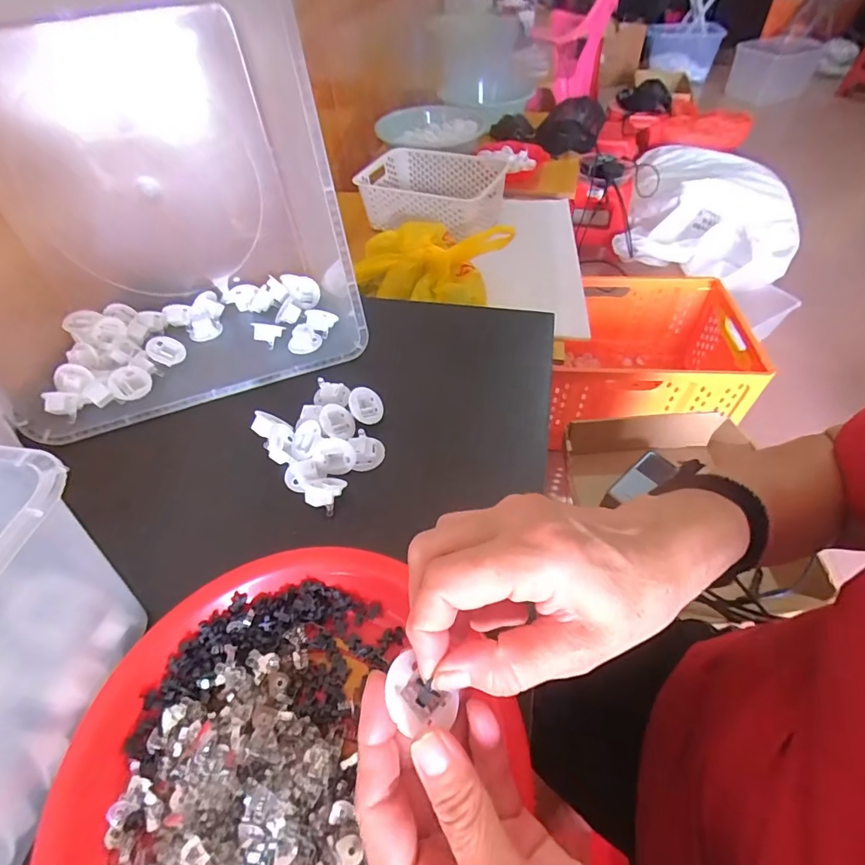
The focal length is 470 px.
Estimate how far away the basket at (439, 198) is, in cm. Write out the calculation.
Edges: (352, 181), (503, 196)
True size ≈ 34.5 cm
Size in the image = √((503 - 352)² + (196 - 181)²) = 152 px
Depth = focal length · true size / size in the image = 470 · 34.5 / 152 = 106.7 cm
